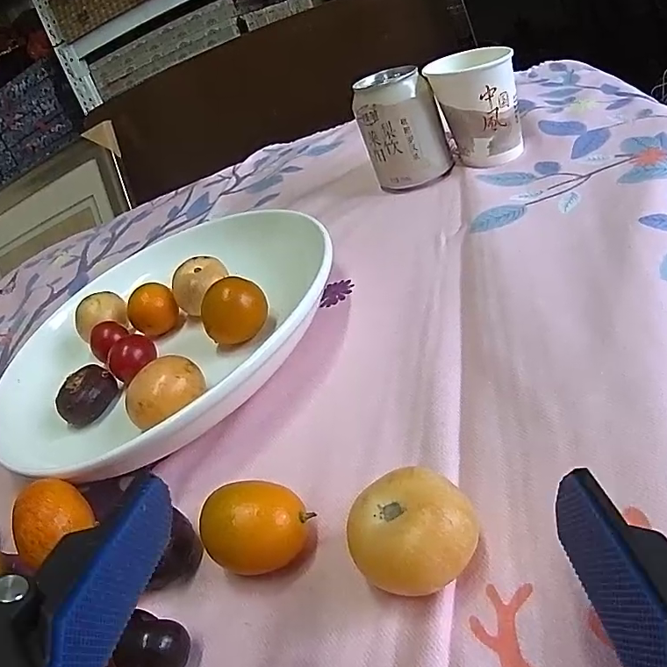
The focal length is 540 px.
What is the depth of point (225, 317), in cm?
29.7
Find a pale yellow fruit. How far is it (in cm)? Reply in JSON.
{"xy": [413, 530], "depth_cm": 15.2}
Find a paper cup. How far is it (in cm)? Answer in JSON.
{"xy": [472, 82], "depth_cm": 35.5}
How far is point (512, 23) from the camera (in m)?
0.914
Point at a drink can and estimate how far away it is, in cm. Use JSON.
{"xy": [394, 106], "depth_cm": 37.8}
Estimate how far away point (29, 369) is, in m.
0.346
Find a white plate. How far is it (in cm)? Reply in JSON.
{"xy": [276, 249], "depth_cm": 36.8}
